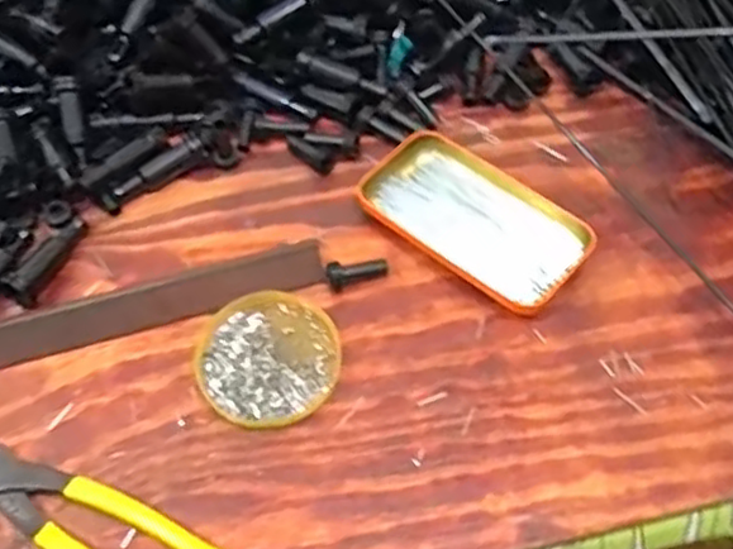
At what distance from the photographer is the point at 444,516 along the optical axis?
1.418ft

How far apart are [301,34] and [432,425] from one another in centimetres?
29.5

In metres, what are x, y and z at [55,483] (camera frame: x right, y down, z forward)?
(-0.171, 0.115, 0.451)

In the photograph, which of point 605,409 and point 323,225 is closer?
point 605,409

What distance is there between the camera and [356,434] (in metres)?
0.461

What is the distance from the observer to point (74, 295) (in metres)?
0.528

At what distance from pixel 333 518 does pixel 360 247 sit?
0.570 feet

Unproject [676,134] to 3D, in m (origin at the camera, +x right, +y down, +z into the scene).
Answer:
(0.218, -0.098, 0.571)

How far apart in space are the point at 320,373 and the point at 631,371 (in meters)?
0.181

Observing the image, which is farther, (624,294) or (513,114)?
(513,114)

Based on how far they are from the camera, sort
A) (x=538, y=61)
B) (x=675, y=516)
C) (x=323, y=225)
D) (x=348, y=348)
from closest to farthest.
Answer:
(x=675, y=516)
(x=348, y=348)
(x=323, y=225)
(x=538, y=61)

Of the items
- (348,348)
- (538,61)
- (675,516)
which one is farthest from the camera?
(538,61)

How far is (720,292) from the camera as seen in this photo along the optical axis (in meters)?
0.499

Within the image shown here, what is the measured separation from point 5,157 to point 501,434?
36.3cm

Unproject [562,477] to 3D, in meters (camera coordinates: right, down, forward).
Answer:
(0.106, 0.110, 0.440)

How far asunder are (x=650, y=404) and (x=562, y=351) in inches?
2.24

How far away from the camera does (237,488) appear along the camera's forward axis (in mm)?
449

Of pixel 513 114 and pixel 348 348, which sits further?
pixel 513 114

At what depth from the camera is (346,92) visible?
591 millimetres

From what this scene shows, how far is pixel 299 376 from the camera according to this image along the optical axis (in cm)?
47.9

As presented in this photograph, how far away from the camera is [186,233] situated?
549mm

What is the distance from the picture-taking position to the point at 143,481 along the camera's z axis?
454 millimetres

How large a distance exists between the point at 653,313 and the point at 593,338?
0.140ft
